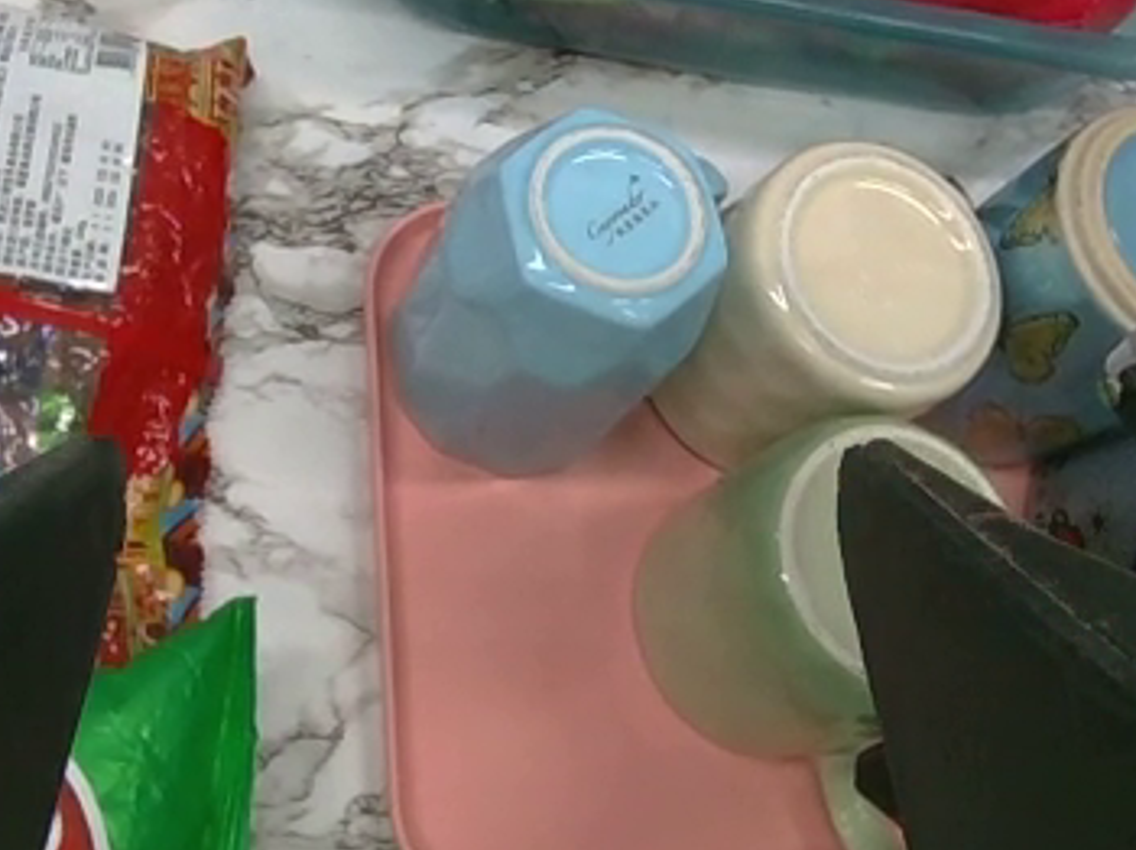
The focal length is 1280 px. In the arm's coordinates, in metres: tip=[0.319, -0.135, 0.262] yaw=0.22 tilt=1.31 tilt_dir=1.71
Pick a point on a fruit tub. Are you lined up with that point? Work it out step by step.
Fruit tub: at (783, 50)
Spot straight below the gripper: (287, 720)
Gap right in the image ≈ 0.158 m
Gap up in the image ≈ 0.233 m
Image right, in the arm's axes = (cos(yaw), sin(yaw)) = (cos(0.22), sin(0.22)) = (0.976, 0.218)
Image up, in the arm's axes = (-sin(yaw), cos(yaw)) = (-0.218, 0.976)
Move = gap right × image right + gap up × image up = 0.158 × (0.976, 0.218) + 0.233 × (-0.218, 0.976) = (0.103, 0.262) m
Goal = tip + move = (0.319, -0.135) + (0.103, 0.262) = (0.422, 0.127) m
Distance to move = √(0.103² + 0.262²) = 0.282 m
Lined up (within 0.02 m)? 0.282 ≥ 0.02, so no
